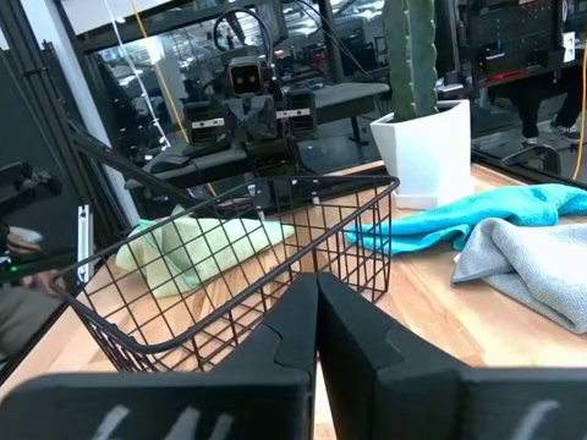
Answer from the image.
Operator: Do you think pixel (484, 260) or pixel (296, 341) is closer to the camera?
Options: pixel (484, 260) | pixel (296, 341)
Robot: pixel (296, 341)
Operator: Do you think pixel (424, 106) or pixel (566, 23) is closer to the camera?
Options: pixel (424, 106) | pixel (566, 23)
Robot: pixel (424, 106)
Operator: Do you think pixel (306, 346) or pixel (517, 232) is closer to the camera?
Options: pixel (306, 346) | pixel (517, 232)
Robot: pixel (306, 346)
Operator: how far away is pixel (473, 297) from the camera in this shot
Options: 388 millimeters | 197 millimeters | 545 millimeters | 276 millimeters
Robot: 388 millimeters
